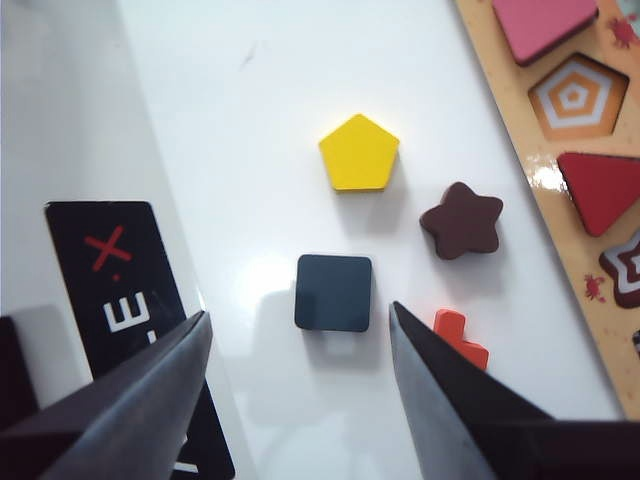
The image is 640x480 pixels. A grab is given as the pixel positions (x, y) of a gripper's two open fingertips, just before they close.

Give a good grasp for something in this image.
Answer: [[275, 288], [396, 294]]

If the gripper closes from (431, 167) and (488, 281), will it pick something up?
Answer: Yes

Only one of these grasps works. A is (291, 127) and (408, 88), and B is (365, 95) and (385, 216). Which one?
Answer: B

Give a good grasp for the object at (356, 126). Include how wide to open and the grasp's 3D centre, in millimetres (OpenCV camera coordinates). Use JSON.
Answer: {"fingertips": [[303, 173], [422, 138]], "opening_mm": 56, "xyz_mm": [16, -38, 208]}

